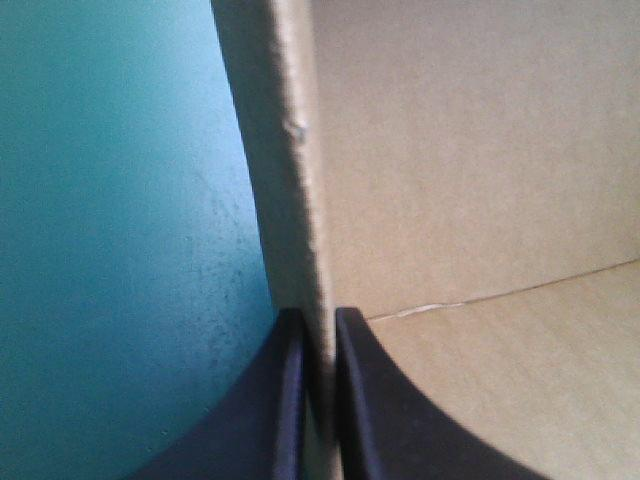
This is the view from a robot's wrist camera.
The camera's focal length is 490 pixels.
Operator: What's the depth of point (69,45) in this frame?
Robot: 373 mm or so.
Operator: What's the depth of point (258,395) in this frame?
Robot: 80 mm or so.
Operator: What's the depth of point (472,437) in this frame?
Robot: 67 mm or so.
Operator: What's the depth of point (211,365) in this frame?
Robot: 337 mm or so.
